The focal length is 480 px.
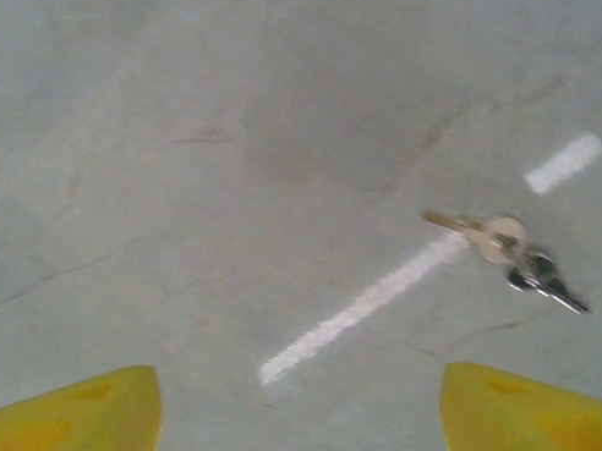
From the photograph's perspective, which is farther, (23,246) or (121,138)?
(23,246)

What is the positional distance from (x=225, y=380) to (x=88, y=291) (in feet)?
0.197

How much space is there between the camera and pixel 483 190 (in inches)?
5.41

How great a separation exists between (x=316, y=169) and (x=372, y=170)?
16 mm

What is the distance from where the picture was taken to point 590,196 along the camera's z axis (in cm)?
13.4

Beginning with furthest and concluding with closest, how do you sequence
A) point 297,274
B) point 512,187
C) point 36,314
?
1. point 36,314
2. point 297,274
3. point 512,187

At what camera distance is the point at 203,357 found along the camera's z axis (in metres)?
0.178

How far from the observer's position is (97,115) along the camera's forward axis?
143mm

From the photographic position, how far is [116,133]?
145 mm

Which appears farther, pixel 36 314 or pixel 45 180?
pixel 36 314

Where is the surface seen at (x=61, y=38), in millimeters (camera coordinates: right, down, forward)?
(-69, -54, 134)

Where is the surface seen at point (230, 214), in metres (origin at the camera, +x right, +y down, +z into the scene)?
(-0.022, -0.004, 0.151)

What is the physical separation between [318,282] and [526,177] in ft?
0.229

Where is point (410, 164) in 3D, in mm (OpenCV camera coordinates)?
(31, -17, 137)

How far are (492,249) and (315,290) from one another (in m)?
0.056

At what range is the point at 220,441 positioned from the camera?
196 millimetres

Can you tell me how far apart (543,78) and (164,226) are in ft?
0.389

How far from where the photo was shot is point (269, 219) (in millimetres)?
150

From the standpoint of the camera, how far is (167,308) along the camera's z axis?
0.560 feet

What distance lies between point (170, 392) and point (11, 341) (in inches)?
2.63

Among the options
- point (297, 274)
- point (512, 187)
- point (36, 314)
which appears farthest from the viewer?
point (36, 314)

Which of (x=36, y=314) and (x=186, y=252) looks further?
(x=36, y=314)

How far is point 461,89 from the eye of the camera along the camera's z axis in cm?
12.6
